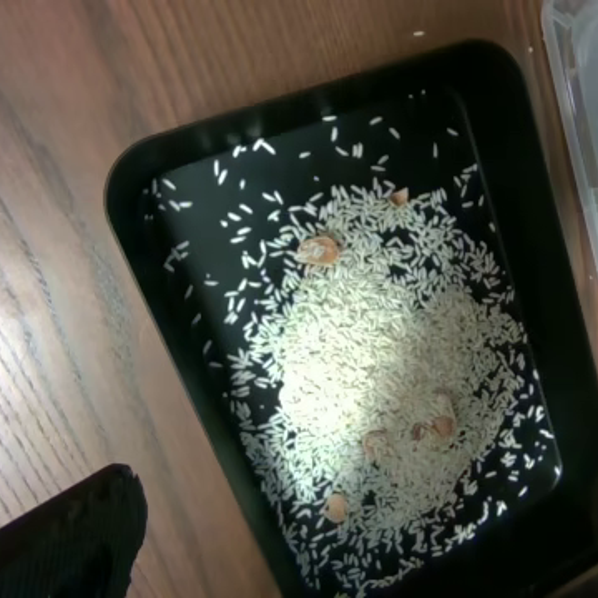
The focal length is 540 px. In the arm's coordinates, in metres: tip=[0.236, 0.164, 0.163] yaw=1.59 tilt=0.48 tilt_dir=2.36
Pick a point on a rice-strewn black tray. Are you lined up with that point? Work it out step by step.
Rice-strewn black tray: at (454, 90)
Where the gripper would land: (235, 323)
Error right in the image: about 0.110 m
Error up in the image: about 0.117 m
Image right, in the arm's axes = (cos(yaw), sin(yaw)) = (cos(1.59), sin(1.59)) = (-0.019, 1.000)
Image up, in the arm's axes = (-sin(yaw), cos(yaw)) = (-1.000, -0.019)
Move = error right * image right + error up * image up = 0.110 * (-0.019, 1.000) + 0.117 * (-1.000, -0.019) = (-0.119, 0.108) m
Target = tip + move = (0.236, 0.164) + (-0.119, 0.108) = (0.117, 0.272) m
Distance to move = sqrt((-0.119)^2 + 0.108^2) = 0.161 m
Lined up (within 0.02 m)? 0.161 >= 0.02, so no
